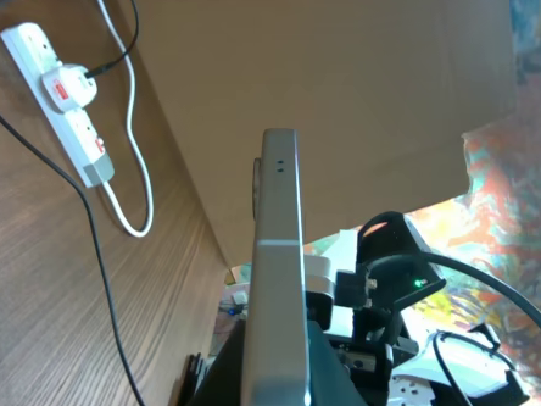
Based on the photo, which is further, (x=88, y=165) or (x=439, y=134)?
(x=439, y=134)

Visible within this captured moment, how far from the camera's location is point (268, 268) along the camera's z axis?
0.255ft

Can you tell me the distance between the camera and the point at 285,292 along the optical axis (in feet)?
0.242

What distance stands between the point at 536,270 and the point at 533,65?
1442 millimetres

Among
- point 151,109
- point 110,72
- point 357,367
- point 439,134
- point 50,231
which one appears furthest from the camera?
point 439,134

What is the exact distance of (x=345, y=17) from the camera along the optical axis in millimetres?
825

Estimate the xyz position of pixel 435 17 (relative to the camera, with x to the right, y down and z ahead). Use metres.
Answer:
(0.349, -0.392, 0.825)

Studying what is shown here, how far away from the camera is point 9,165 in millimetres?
399

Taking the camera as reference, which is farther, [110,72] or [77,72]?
[110,72]

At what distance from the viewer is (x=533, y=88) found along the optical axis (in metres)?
2.332

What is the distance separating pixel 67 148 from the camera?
49.4 cm

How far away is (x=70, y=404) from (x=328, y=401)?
1.383 ft

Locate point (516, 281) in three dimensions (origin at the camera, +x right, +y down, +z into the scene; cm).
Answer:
(179.1, 57.0, 283.3)

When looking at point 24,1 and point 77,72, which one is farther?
point 24,1

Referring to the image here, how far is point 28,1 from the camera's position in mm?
515

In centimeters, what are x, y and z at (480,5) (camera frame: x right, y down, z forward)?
(44.2, -41.5, 81.6)

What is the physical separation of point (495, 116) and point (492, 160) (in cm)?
180.8

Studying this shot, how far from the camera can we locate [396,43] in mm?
844

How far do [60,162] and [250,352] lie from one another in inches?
19.28

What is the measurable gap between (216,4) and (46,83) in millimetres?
486

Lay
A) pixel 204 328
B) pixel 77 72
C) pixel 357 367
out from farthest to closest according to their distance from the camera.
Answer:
pixel 204 328 → pixel 77 72 → pixel 357 367

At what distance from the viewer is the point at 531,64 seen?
2285 millimetres

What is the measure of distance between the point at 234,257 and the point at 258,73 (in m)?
0.471
